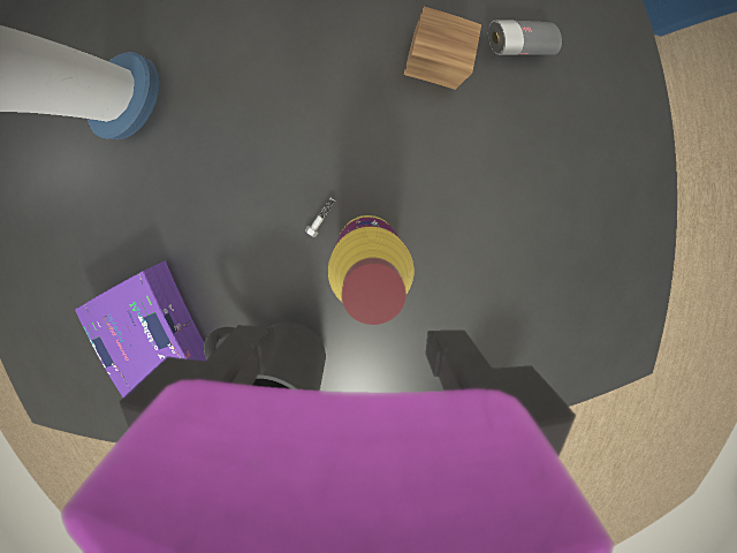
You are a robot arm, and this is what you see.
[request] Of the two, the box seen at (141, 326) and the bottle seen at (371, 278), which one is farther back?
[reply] box
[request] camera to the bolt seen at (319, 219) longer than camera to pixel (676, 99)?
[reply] no
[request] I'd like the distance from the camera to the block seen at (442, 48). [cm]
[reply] 19
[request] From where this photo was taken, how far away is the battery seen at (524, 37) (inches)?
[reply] 8
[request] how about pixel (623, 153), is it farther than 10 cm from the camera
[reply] yes
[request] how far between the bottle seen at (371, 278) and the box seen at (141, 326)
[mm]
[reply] 243
